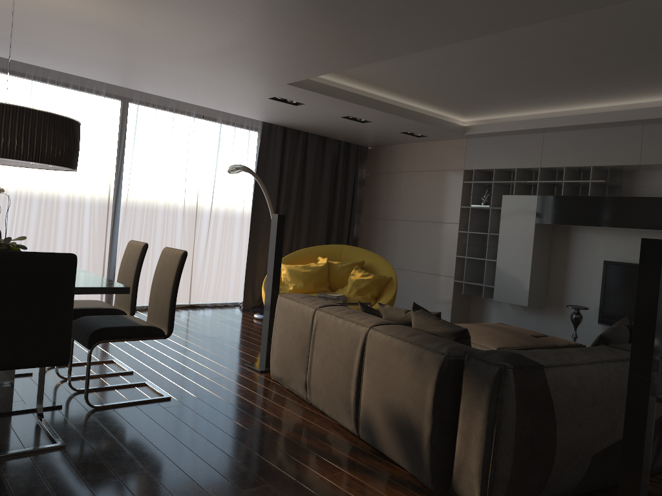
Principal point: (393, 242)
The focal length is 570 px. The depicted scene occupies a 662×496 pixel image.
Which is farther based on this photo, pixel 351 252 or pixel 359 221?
pixel 359 221

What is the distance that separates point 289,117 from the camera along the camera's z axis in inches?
275

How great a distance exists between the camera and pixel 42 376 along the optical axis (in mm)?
3155

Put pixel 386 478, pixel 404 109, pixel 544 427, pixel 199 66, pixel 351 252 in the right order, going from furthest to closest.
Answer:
pixel 351 252
pixel 404 109
pixel 199 66
pixel 386 478
pixel 544 427

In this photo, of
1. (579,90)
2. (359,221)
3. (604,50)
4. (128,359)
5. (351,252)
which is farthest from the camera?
(359,221)

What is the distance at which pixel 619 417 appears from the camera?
279 centimetres

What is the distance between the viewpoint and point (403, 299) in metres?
8.01

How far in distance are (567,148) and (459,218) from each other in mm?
1681

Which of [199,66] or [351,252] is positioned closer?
[199,66]

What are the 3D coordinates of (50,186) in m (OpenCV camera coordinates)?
(-3.65, -0.60, 6.05)

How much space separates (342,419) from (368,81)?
3535 mm

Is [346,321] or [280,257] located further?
[280,257]

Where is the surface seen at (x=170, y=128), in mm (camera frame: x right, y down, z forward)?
(-2718, -1396, 6948)

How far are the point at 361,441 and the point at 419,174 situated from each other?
5145 mm

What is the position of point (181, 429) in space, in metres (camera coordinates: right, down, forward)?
(-1.18, 1.05, 3.18)

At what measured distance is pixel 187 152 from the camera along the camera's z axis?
23.4ft

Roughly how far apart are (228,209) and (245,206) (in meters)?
0.28

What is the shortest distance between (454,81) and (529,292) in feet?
8.48

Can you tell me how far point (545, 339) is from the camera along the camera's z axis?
15.9 ft

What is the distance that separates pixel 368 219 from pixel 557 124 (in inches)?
141

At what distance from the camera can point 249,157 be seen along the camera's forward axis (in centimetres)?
789

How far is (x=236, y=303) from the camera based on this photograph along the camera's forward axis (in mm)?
7911

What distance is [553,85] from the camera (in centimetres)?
525
